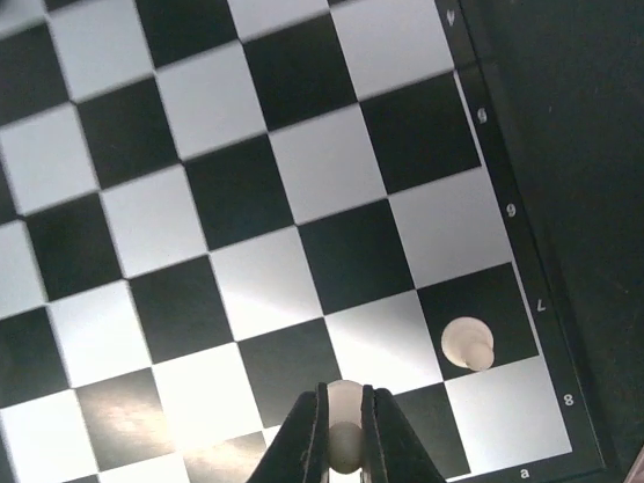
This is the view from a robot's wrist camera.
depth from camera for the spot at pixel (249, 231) 0.153 meters or so.
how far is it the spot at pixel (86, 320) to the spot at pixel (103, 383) Just about 0.023 meters.
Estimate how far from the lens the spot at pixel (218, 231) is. 0.154 meters, roughly.
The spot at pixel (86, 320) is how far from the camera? Roughly 0.160 meters from the viewpoint.
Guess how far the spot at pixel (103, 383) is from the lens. Around 0.159 meters.
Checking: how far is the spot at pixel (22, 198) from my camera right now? The camera is 0.163 meters from the spot at pixel (22, 198).
